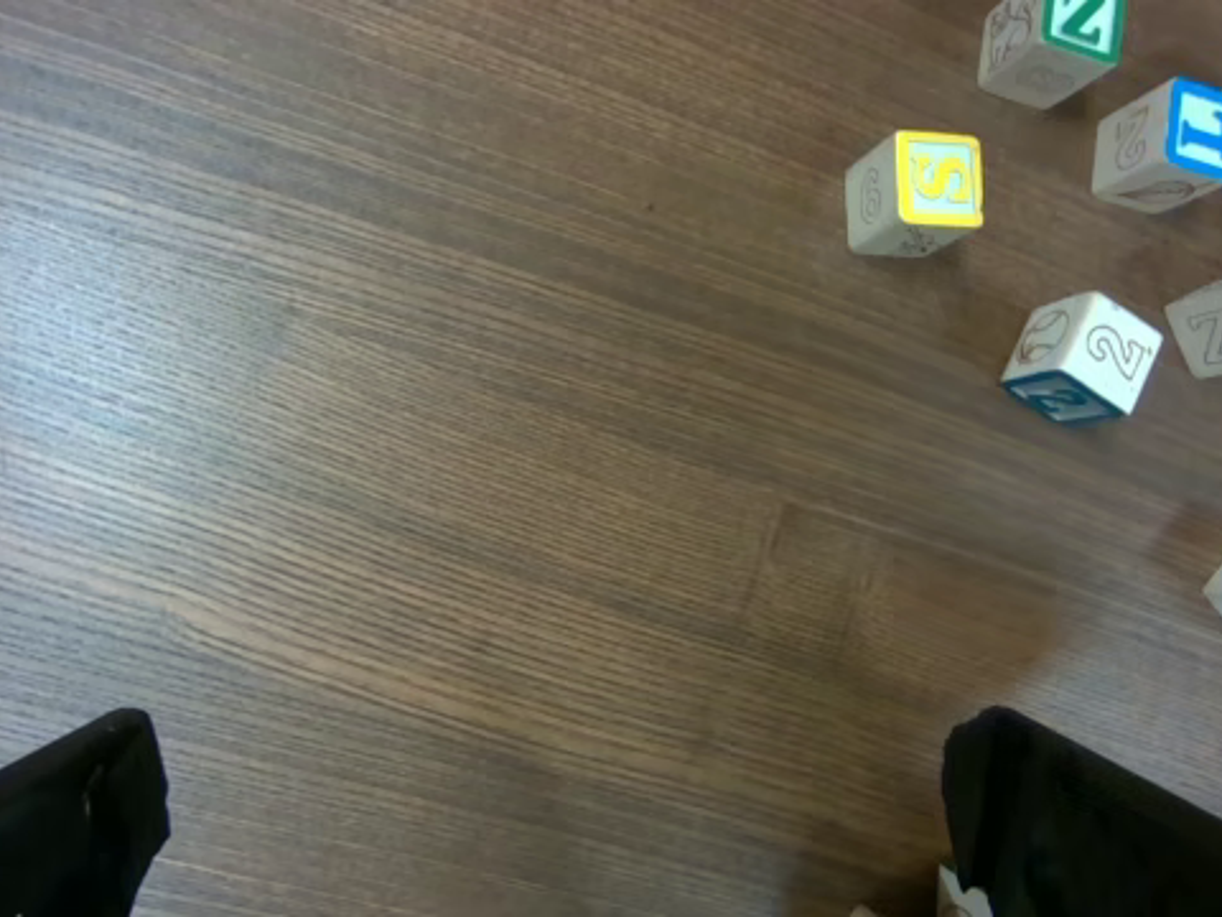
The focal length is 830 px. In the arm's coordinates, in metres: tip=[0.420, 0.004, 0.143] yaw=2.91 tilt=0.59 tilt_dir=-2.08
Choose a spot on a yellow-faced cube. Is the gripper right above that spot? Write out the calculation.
Yellow-faced cube: pixel (915, 179)
Spot straight below the gripper: (474, 627)
Gap right in the picture ~ 0.128 m
Gap up in the picture ~ 0.137 m
Picture right, in the arm's axes = (cos(yaw), sin(yaw)) = (cos(2.91), sin(2.91)) = (-0.973, 0.230)
Picture up, in the arm's axes = (-sin(yaw), cos(yaw)) = (-0.230, -0.973)
Move = gap right * picture right + gap up * picture up = 0.128 * (-0.973, 0.230) + 0.137 * (-0.230, -0.973) = (-0.156, -0.104) m
New position = tip + move = (0.420, 0.004) + (-0.156, -0.104) = (0.264, -0.100) m
Distance to move = sqrt((-0.156)**2 + (-0.104)**2) = 0.187 m
Lined up (within 0.02 m)? 0.187 >= 0.02, so no
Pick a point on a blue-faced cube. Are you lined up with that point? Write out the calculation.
Blue-faced cube: pixel (1085, 352)
Spot straight below the gripper: (474, 627)
Gap right in the picture ~ 0.188 m
Gap up in the picture ~ 0.087 m
Picture right, in the arm's axes = (cos(yaw), sin(yaw)) = (cos(2.91), sin(2.91)) = (-0.973, 0.230)
Picture up, in the arm's axes = (-sin(yaw), cos(yaw)) = (-0.230, -0.973)
Move = gap right * picture right + gap up * picture up = 0.188 * (-0.973, 0.230) + 0.087 * (-0.230, -0.973) = (-0.203, -0.041) m
New position = tip + move = (0.420, 0.004) + (-0.203, -0.041) = (0.217, -0.037) m
Distance to move = sqrt((-0.203)**2 + (-0.041)**2) = 0.207 m
Lined up (within 0.02 m)? 0.207 >= 0.02, so no
